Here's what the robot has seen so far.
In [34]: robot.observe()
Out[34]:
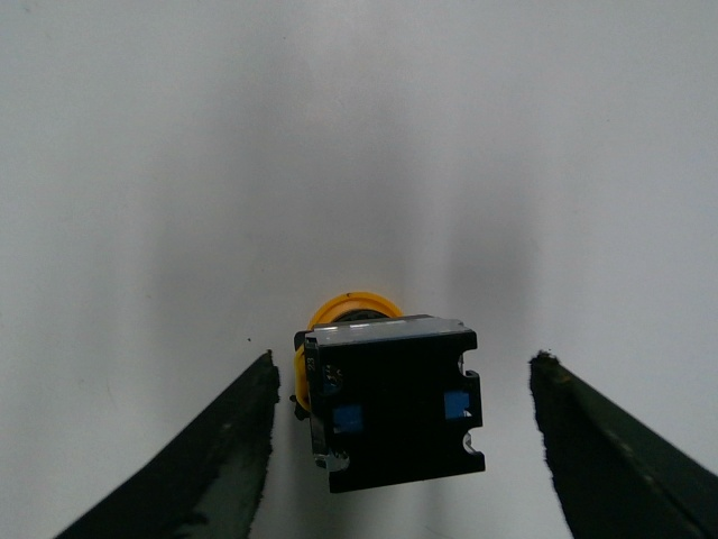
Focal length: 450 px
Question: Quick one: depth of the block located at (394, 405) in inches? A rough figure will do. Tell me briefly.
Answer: It's 4 inches away.

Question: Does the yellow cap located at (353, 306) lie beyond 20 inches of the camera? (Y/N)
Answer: N

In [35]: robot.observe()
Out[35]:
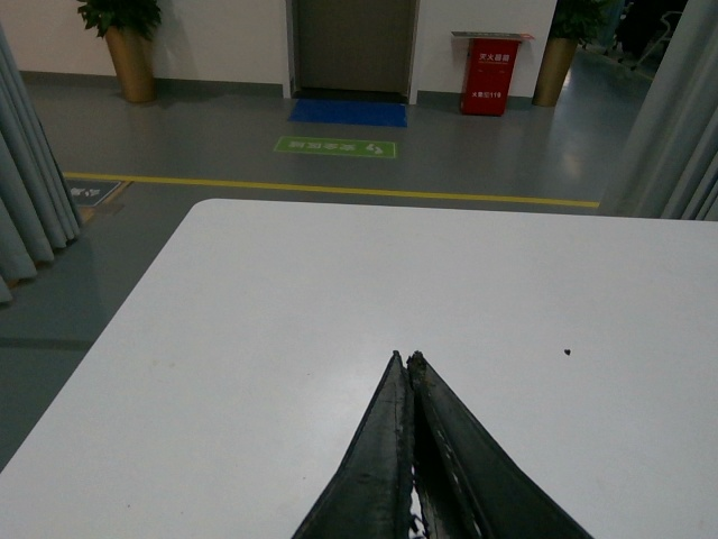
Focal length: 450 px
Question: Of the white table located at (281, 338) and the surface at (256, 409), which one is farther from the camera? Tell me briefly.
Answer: The more distant is the white table located at (281, 338).

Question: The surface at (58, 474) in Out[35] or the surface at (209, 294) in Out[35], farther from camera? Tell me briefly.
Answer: Farther: the surface at (209, 294) in Out[35]

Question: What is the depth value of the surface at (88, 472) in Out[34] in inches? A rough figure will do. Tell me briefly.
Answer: Roughly 6 inches from the viewpoint.

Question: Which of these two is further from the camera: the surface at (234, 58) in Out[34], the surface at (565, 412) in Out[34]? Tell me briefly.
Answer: I'd go with the surface at (234, 58) in Out[34].

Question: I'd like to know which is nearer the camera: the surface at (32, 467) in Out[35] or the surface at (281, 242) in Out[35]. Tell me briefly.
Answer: The nearer one is the surface at (32, 467) in Out[35].

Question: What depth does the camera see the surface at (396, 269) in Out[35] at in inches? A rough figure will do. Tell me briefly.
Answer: Estimated at 21 inches.

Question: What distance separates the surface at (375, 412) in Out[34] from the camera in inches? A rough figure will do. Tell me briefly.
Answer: 4 inches.

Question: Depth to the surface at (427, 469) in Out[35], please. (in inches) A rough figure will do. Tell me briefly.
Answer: Looks like 3 inches.

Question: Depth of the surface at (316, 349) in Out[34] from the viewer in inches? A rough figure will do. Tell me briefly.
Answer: Close to 4 inches.

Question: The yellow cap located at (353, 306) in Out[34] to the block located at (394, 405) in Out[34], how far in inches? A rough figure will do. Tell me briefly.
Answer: About 3 inches.

